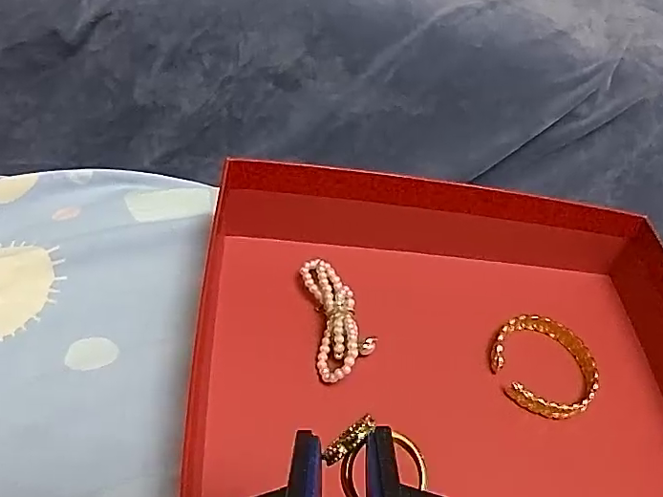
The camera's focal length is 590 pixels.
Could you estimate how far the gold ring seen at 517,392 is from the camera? 26.8 cm
